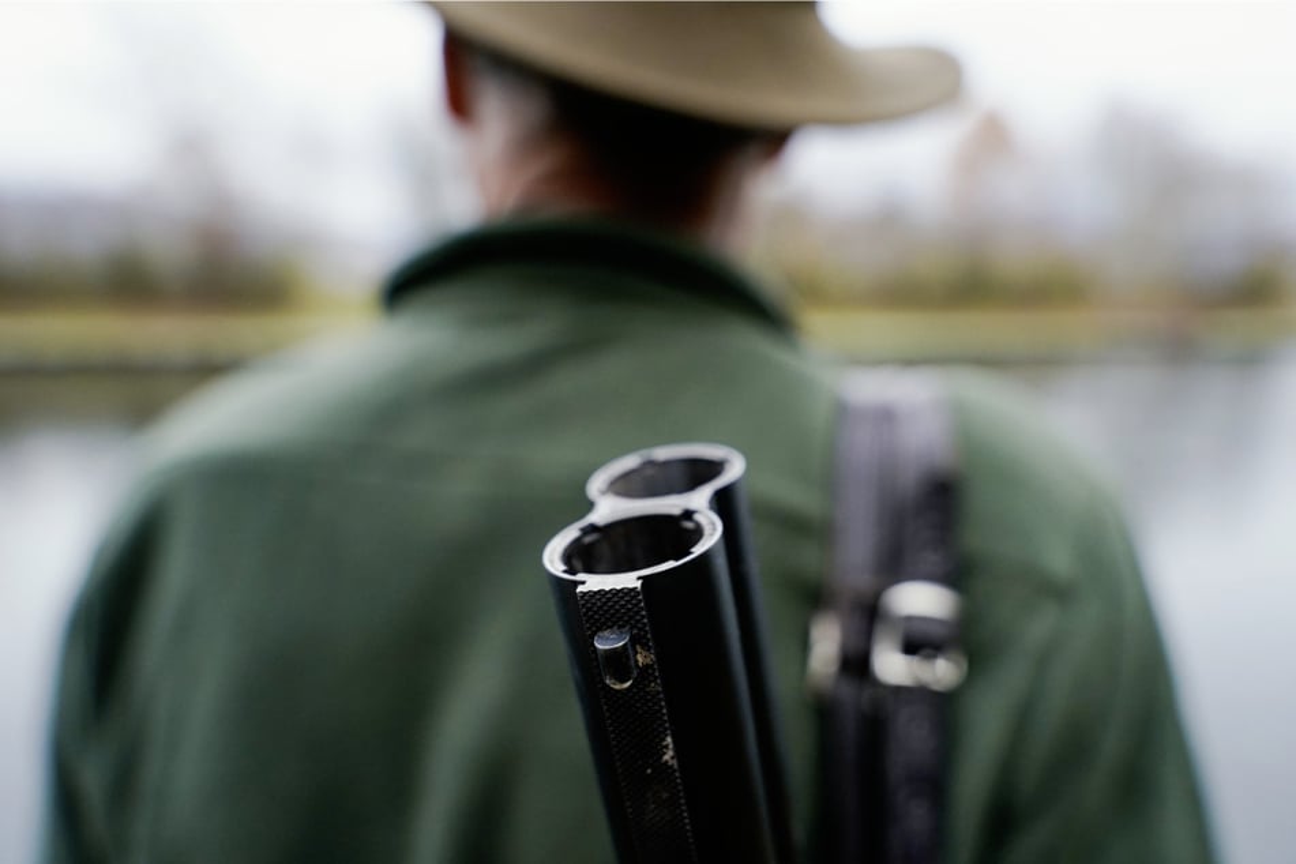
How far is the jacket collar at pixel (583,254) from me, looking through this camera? Roughly 55.7 centimetres from the viewpoint.
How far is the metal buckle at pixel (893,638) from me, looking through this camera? Roughly 47.4 centimetres from the viewpoint.
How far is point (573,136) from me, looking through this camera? Roughly 54.9 centimetres from the viewpoint.
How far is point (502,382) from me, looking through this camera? Roughly 54.8 centimetres from the viewpoint.
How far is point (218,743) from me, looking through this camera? Roughly 49.6 centimetres from the viewpoint.
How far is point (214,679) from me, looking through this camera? Roughly 50.2 centimetres from the viewpoint.
